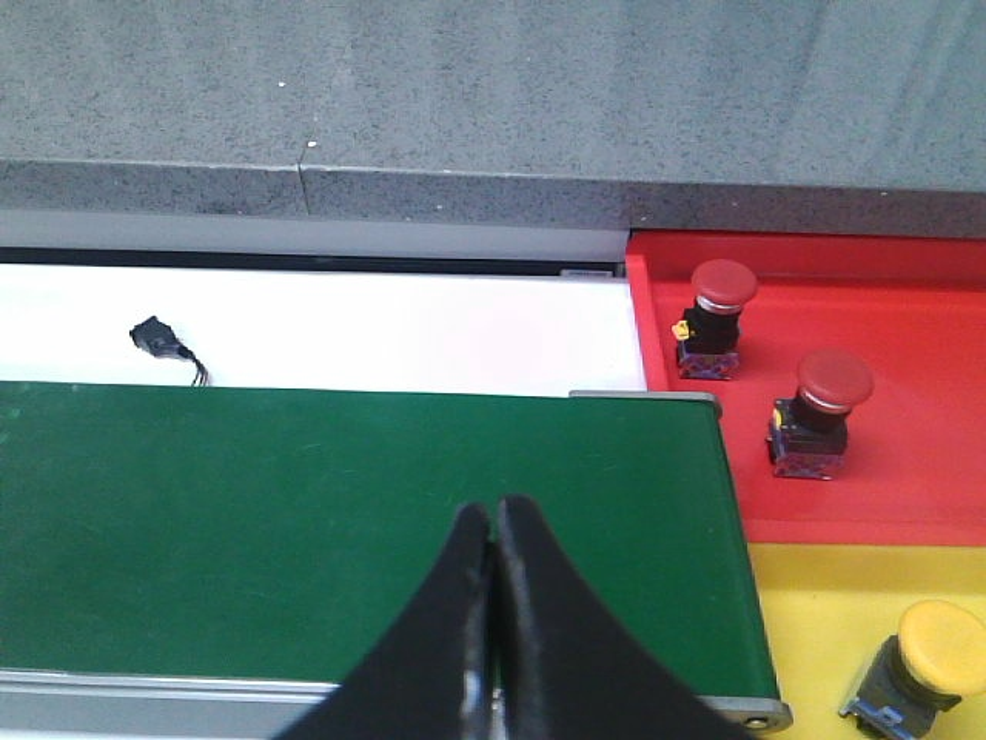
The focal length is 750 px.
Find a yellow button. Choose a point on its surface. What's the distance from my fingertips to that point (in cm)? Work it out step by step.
Where the fingertips would meet: pixel (502, 559), depth ≈ 11.7 cm
Yellow button: pixel (943, 639), depth ≈ 29.9 cm
Ahead = object depth − fingertip depth = 29.9 − 11.7 = 18.2 cm
Right of the fingertips ≈ 17.4 cm
Down from the fingertips ≈ 8.0 cm
Distance = √(ahead² + right² + down²) = √(18.2² + 17.4² + 8.0²) = 26.4 cm
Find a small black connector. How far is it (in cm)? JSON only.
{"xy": [151, 335], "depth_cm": 50.5}
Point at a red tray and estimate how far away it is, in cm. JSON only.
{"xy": [902, 301], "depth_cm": 54.2}
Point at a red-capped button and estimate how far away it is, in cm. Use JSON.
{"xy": [834, 376], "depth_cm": 39.5}
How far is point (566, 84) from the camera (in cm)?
57.5
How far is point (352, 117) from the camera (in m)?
0.54
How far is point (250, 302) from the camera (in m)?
0.54
